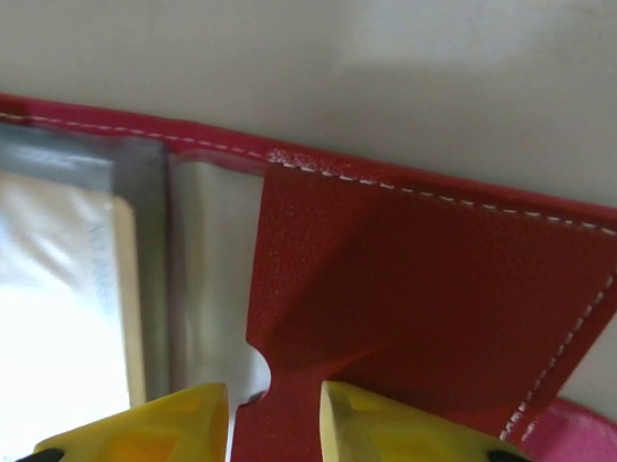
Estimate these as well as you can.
<question>Pushed sideways the short way to the frame's border, which border does the sleeved credit card at (17, 271) hit, right or left?</question>
<answer>left</answer>
<question>After rotating the image a quarter turn to the left, would the red pocket at (415, 293) sit above or below the sleeved credit card at (17, 271)?</question>
<answer>above</answer>
